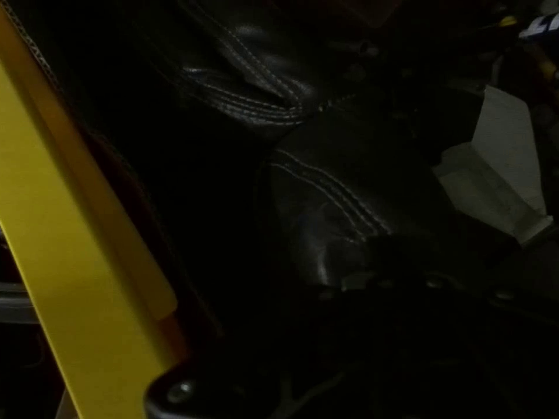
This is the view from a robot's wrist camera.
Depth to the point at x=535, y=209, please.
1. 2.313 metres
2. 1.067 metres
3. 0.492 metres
3

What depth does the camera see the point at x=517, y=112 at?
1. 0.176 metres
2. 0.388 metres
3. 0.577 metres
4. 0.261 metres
3

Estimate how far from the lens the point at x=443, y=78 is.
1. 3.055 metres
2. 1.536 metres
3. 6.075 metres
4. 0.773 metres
4

